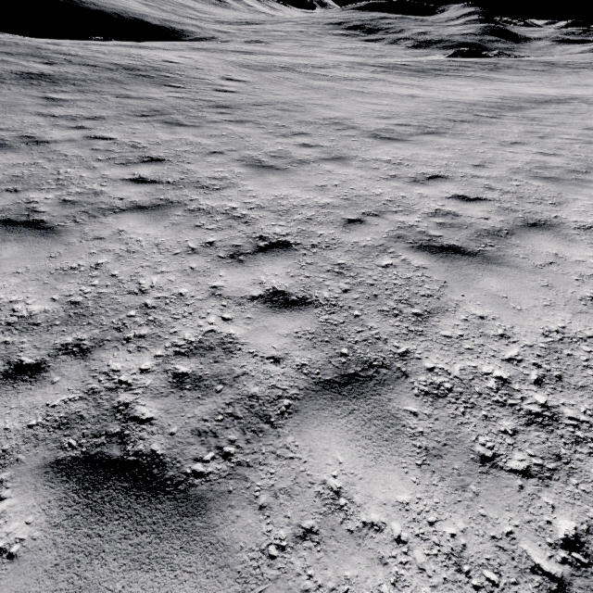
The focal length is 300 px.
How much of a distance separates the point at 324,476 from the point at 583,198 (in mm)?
6526

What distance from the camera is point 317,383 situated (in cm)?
245

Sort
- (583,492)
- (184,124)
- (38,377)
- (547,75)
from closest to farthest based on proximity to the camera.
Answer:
(583,492) < (38,377) < (184,124) < (547,75)

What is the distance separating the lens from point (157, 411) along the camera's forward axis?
2221mm

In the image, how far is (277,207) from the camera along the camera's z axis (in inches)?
189

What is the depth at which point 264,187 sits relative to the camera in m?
5.41

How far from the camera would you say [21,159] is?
5.83 m

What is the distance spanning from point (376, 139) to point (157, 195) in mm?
6151

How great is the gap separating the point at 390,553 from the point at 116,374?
7.52 feet

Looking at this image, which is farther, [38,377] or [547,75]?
[547,75]

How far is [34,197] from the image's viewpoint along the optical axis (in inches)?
185

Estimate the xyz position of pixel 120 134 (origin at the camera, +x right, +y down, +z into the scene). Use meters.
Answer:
(-4.37, -4.02, 7.37)

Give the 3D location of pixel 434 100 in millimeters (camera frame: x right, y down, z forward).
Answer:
(6395, -9109, 13781)

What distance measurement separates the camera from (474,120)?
1045cm

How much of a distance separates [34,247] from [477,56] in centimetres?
8166

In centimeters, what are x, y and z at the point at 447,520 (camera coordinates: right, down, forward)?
(89, 131, 174)

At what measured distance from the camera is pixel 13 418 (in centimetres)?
215

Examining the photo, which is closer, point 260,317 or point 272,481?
point 272,481

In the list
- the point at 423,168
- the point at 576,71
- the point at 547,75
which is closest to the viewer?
the point at 423,168

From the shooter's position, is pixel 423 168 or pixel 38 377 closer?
pixel 38 377

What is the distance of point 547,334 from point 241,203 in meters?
4.31

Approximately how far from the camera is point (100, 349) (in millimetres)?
2625

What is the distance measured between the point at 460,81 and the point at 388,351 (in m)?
26.6
